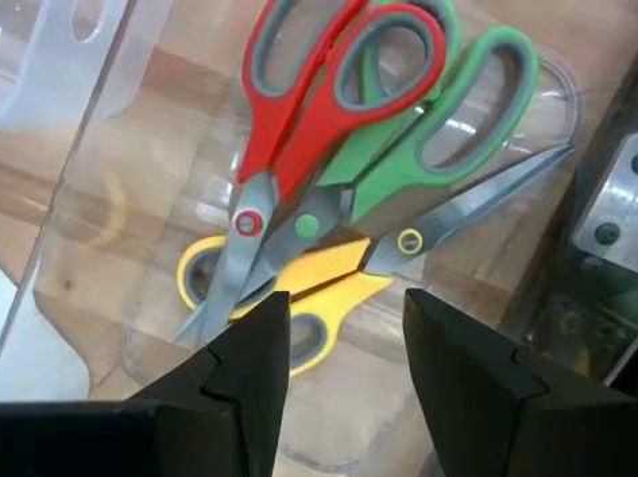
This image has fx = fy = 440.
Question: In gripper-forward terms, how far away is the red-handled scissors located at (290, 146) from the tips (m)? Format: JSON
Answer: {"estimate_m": 0.099}

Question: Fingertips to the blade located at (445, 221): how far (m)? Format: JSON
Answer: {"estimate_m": 0.112}

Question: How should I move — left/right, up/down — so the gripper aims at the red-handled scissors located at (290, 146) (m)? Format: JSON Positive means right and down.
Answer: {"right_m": -0.021, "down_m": -0.026}

